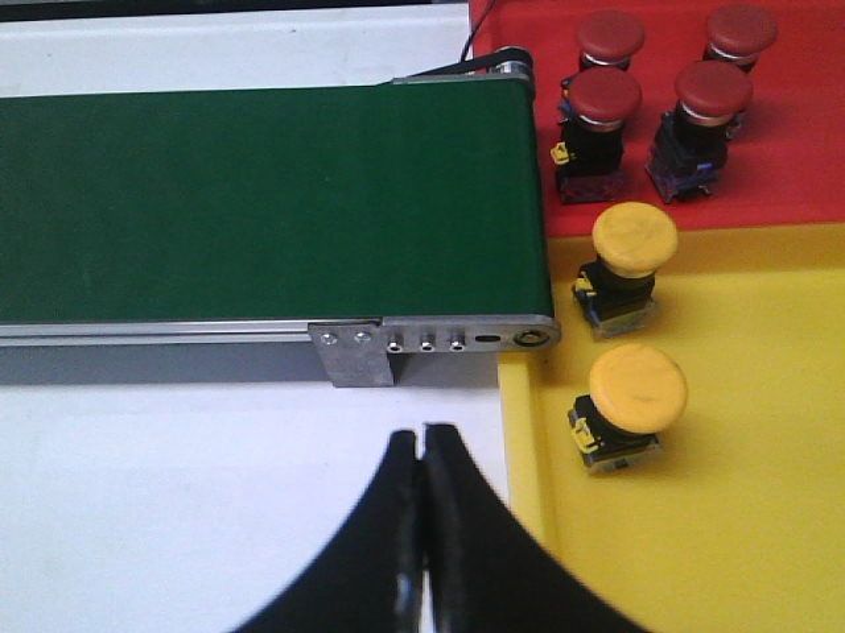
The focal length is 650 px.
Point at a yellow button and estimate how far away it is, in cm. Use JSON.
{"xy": [638, 385], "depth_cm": 26.2}
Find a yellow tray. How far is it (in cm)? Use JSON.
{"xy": [710, 537], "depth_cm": 30.3}
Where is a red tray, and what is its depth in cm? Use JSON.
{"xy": [782, 178], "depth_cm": 40.1}
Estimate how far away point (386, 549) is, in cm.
7.6
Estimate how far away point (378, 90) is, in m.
0.36
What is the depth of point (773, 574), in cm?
29.3
